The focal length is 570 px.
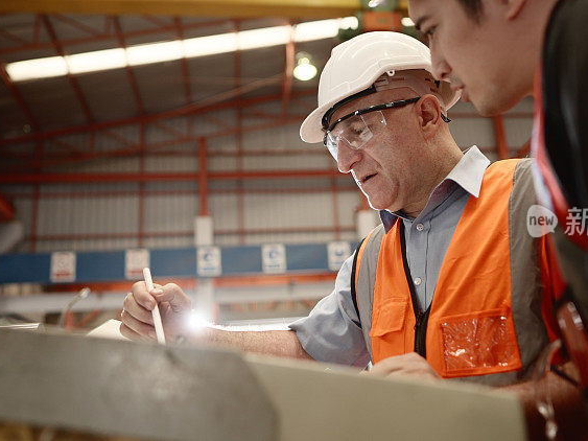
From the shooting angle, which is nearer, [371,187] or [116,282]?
[371,187]

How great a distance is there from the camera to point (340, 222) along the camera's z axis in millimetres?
13228

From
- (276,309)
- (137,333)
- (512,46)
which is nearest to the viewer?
(512,46)

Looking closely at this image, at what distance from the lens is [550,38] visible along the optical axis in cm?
65

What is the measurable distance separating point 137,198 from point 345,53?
11653mm

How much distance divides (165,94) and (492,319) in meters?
12.5

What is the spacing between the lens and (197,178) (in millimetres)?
13245

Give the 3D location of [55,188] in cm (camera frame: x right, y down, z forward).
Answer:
(-526, -71, 1317)

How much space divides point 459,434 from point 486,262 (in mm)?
953

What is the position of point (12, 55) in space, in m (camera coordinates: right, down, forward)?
(-4.97, -2.91, 10.57)

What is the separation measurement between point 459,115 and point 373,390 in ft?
45.1

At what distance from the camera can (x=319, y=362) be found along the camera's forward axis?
2.01 metres

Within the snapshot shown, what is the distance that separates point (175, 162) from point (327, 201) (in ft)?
11.9

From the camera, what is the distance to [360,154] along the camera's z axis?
204 centimetres

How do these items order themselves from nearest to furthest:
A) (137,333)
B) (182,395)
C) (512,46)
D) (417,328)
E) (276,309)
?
(182,395) → (512,46) → (417,328) → (137,333) → (276,309)

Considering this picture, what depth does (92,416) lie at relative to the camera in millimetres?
561

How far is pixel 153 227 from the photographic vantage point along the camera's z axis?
12961 millimetres

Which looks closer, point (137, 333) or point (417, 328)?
point (417, 328)

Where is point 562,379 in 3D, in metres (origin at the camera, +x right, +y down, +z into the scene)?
(0.48, 0.29, 1.00)

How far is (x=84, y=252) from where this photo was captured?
9.76 m

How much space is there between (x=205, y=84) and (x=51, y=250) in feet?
16.2

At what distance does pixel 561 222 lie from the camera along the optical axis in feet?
2.26

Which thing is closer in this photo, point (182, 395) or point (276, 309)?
point (182, 395)
